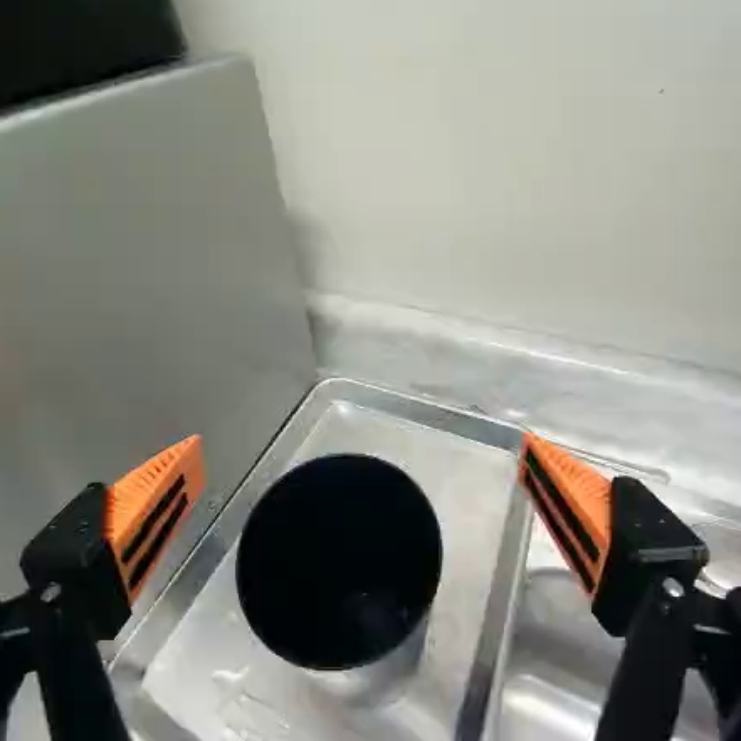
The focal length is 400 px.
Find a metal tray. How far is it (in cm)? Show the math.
Pixel: (195, 674)
Edges: (196, 549), (508, 614)
Apparent size = √((508 − 196)² + (614 − 549)²) = 319 px
Physical size ≈ 24.0 cm
Distance from the camera = focal length × physical size ÷ apparent size = 400 × 24.0 ÷ 319 = 30.1 cm
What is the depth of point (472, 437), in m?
0.399
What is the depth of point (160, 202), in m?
0.217
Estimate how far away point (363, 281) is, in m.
0.423
